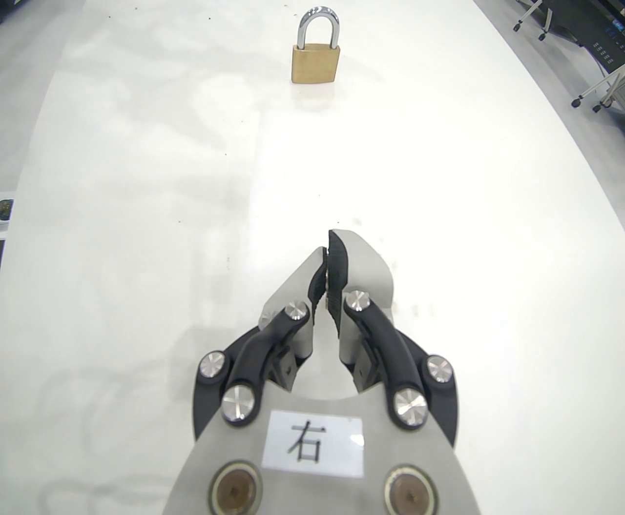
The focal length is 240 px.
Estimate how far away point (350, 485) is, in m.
0.05
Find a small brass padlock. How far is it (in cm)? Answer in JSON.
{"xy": [316, 58], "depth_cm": 21.7}
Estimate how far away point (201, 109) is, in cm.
20.9
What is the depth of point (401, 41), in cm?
29.1
